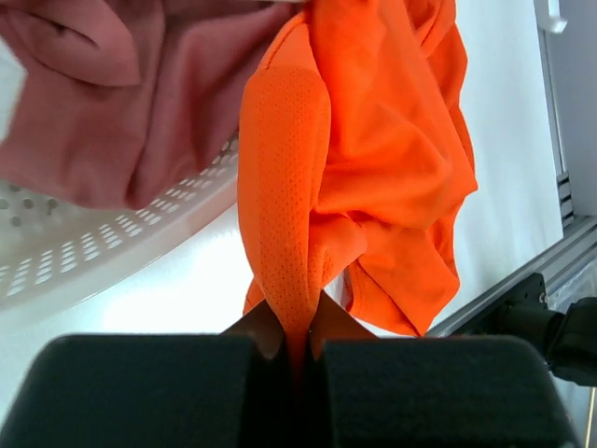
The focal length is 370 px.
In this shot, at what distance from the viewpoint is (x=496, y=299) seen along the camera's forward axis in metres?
0.470

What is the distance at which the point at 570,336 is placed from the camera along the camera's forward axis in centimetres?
37.6

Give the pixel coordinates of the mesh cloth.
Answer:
[373, 159]

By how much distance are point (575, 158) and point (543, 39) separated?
19.9 cm

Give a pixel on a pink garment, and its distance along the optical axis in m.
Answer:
[121, 84], 0.182 m

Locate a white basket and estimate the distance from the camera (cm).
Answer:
(84,252), 18.6 cm

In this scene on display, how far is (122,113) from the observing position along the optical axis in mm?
187

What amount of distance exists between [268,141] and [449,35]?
0.365 meters

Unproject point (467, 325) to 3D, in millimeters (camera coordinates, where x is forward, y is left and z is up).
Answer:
(442, -203, -120)

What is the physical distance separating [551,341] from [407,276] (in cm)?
19.6

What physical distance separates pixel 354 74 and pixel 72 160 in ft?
0.473

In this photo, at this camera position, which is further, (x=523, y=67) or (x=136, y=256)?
(x=523, y=67)

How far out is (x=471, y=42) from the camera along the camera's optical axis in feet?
1.434

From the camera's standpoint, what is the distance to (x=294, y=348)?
7.7 centimetres

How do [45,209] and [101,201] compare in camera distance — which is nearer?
[101,201]

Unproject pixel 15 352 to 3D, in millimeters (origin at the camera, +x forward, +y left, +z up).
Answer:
(218, 173, -76)

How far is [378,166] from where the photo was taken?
7.88 inches

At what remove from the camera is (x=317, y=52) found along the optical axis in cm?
17.1

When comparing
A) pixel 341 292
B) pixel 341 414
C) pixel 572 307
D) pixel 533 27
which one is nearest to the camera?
pixel 341 414

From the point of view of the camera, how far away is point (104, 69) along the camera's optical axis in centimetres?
17.4
